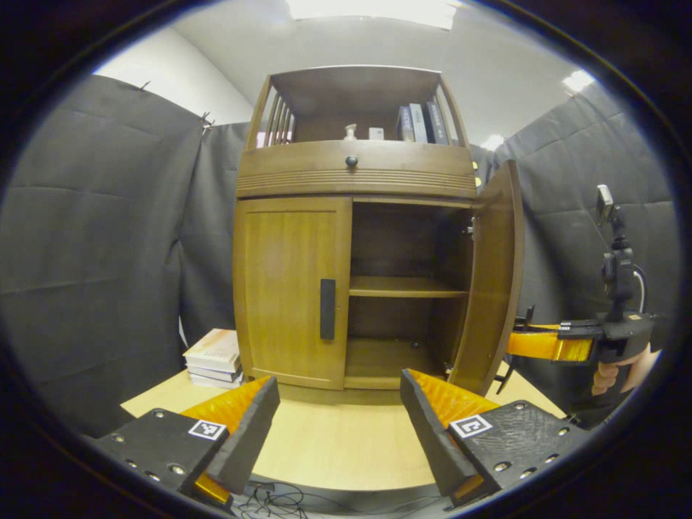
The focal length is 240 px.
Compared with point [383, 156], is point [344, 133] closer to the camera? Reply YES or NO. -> NO
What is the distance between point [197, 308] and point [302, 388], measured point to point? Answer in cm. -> 76.7
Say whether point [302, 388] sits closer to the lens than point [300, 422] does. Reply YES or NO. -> NO
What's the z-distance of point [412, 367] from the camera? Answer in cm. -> 63.9
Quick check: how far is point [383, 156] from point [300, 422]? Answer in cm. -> 82.3
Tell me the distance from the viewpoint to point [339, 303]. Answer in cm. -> 52.1
